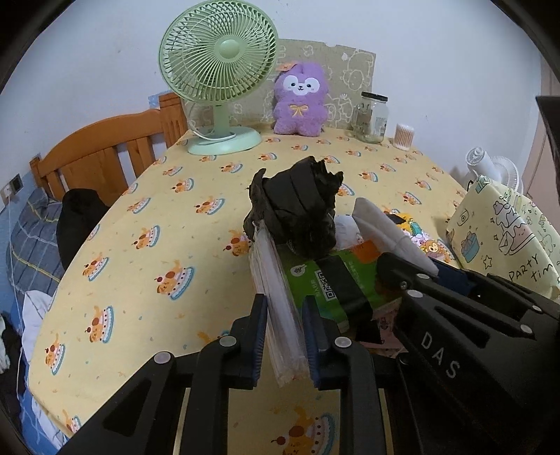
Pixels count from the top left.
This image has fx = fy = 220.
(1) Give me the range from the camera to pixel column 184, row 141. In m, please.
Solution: 0.466 meters
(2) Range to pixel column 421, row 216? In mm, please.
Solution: 258 millimeters
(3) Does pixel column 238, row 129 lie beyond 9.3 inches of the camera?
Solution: yes
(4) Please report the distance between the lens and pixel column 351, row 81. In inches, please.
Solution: 18.6 inches
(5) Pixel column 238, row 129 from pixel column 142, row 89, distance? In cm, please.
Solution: 38.4 centimeters
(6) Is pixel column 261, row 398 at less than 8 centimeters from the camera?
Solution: no
